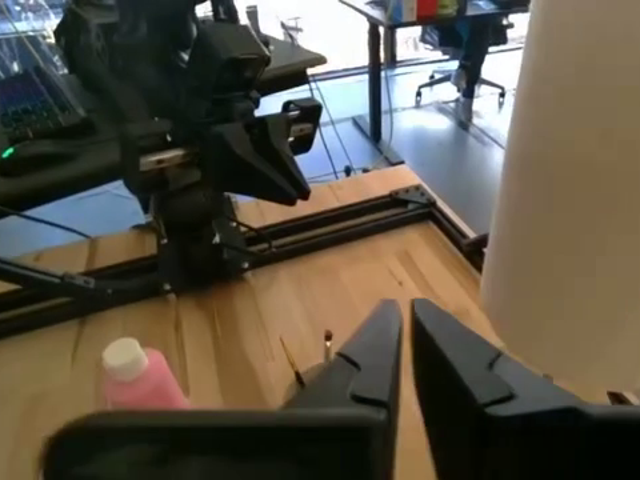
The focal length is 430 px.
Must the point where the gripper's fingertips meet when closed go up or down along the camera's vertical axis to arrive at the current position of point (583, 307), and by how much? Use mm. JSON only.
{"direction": "down", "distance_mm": 21}

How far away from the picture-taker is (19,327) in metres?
0.601

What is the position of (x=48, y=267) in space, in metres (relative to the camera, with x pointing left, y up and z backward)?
(0.410, -0.042, -0.706)

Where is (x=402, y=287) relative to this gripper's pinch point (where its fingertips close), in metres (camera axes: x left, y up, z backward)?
(-0.093, -0.048, -0.490)

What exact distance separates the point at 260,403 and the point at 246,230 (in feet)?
1.003

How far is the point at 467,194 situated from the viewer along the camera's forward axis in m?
2.208

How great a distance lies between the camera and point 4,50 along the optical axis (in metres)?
2.952

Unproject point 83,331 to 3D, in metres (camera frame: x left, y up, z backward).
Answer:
(0.304, -0.119, -0.596)

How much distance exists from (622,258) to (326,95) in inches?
133.40

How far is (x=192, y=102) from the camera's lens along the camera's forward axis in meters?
0.354

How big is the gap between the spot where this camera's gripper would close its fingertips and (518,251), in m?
0.190

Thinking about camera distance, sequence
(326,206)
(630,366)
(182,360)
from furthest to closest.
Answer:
(326,206) → (182,360) → (630,366)

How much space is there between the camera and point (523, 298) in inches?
10.79

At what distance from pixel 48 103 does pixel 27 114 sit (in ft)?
0.170

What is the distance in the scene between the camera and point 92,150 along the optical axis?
85.1 cm

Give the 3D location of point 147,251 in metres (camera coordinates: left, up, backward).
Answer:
(0.267, -0.018, -0.710)

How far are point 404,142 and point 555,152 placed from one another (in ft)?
8.532

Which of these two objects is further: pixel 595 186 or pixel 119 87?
pixel 119 87

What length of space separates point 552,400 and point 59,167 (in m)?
0.914

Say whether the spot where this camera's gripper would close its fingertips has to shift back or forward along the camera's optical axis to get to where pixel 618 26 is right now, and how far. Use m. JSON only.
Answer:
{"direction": "forward", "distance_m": 0.049}

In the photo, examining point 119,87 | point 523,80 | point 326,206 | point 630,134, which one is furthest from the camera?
point 326,206

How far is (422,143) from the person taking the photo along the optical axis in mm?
2690

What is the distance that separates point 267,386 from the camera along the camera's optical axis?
0.500 m

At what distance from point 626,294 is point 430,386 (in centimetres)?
20.1

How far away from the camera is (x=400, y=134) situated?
9.220ft

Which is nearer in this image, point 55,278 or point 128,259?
point 55,278
